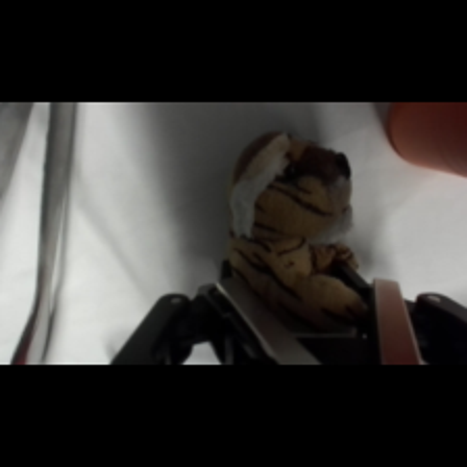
Query: If the aim is to nudge the tiger so it ends up nearer the orange cup, should the gripper contact the tiger on its left or right side from the camera's perspective?
Result: Left
Query: In a mirrored copy of the camera image, which side of the orange cup would the tiger appear on: right or left?
Result: Right
